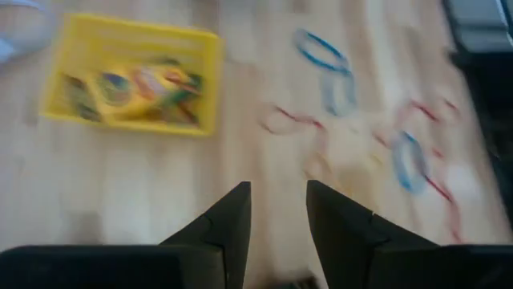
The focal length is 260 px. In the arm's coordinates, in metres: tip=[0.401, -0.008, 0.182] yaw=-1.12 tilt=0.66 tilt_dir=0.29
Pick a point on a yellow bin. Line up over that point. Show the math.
Yellow bin: at (102, 42)
Going straight down, the gripper lands at: (247, 214)
Gap right in the image ≈ -0.161 m
Gap up in the image ≈ 0.173 m
Image right, in the arm's axes = (cos(yaw), sin(yaw)) = (cos(-1.12), sin(-1.12)) = (0.436, -0.900)
Image up, in the arm's axes = (-sin(yaw), cos(yaw)) = (0.900, 0.436)
Move = gap right × image right + gap up × image up = -0.161 × (0.436, -0.900) + 0.173 × (0.900, 0.436) = (0.086, 0.220) m
New position = tip + move = (0.401, -0.008) + (0.086, 0.220) = (0.487, 0.212) m
Length of the move = √(0.086² + 0.220²) = 0.236 m
Lined up before the move (within 0.02 m)? 0.236 ≥ 0.02, so no
